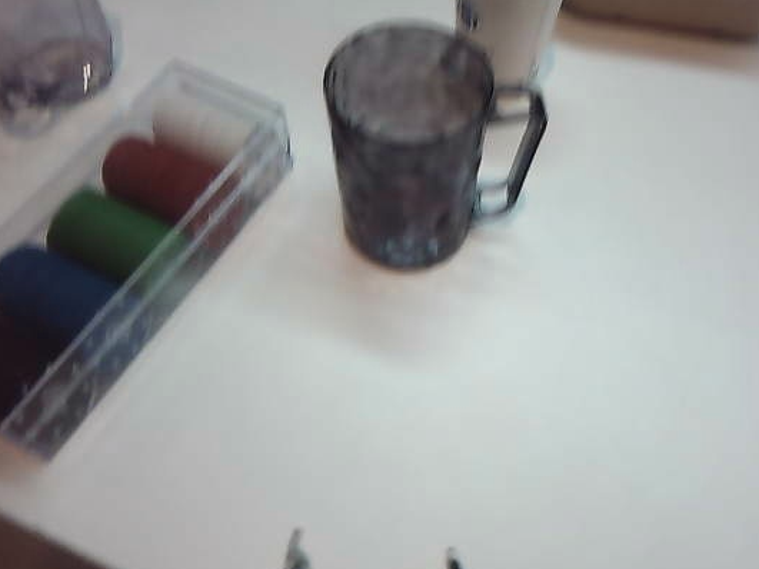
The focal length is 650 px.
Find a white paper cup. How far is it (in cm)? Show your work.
Position in the image: (506, 9)
Edges: (458, 28), (552, 28)
Size in the image = 552 - 458 = 94 px
Real size: about 5.5 cm
Depth = focal length * real size / size in the image = 650 * 5.5 / 94 = 38.0 cm
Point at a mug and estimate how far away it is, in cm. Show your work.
Position in the image: (415, 97)
Edges: (423, 25), (457, 250)
Size in the image = sqrt((457 - 423)^2 + (250 - 25)^2) = 228 px
Real size: about 11.4 cm
Depth = focal length * real size / size in the image = 650 * 11.4 / 228 = 32.5 cm
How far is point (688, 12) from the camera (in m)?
0.445
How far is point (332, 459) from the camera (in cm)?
30.6
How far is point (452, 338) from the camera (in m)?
0.341
